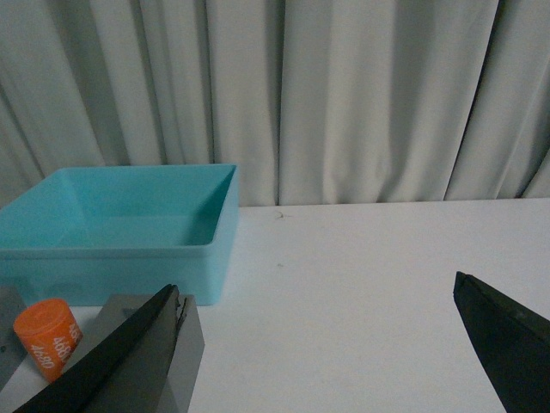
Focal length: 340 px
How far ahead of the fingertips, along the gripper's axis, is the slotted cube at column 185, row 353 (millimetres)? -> 139 millimetres
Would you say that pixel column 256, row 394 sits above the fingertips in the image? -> no
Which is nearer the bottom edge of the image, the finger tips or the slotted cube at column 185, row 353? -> the slotted cube at column 185, row 353
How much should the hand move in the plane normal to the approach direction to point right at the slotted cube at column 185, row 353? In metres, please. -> 0.095 metres left, 0.213 metres down
